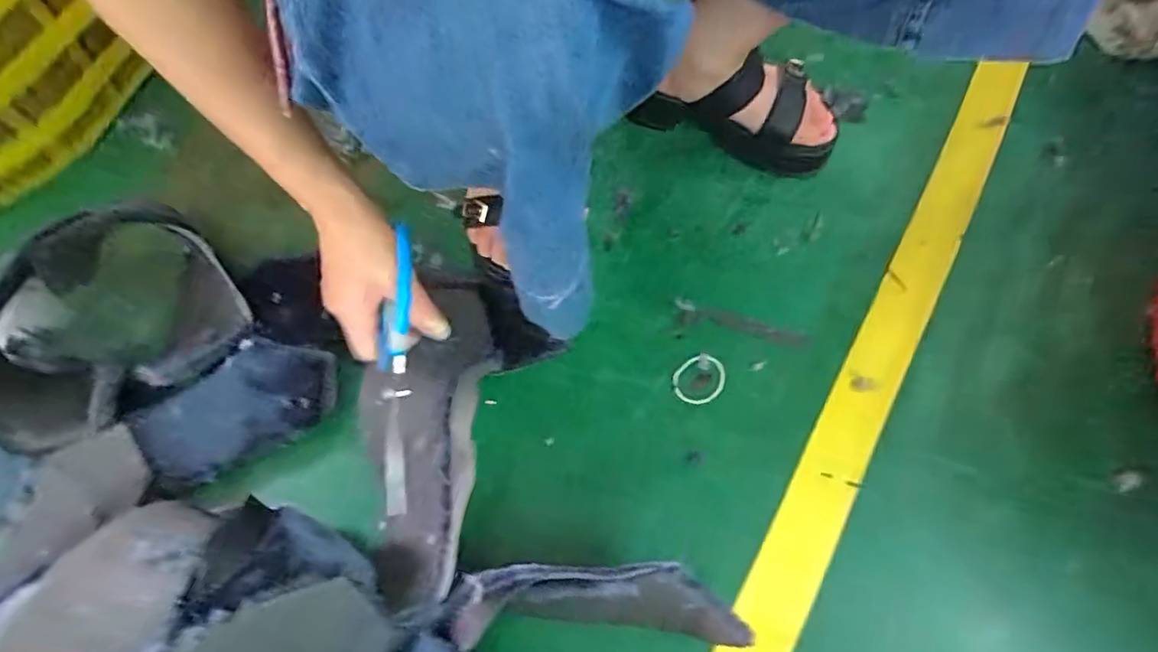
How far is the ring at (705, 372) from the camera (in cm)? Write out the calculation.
Edge pixels: (671, 378), (726, 378)
True size ≈ 4.9 cm
Size in pixels = 726 - 671 = 55 px
Focal length ≈ 580 px
Distance from the camera = focal length * true size / size in pixels = 580 * 4.9 / 55 = 51.7 cm
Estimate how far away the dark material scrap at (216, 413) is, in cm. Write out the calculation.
Edge pixels: (150, 469), (332, 353)
True size ≈ 18.8 cm
Size in pixels = sqrt((332 - 150)^2 + (469 - 353)^2) = 216 px
Distance from the camera = focal length * true size / size in pixels = 580 * 18.8 / 216 = 50.5 cm
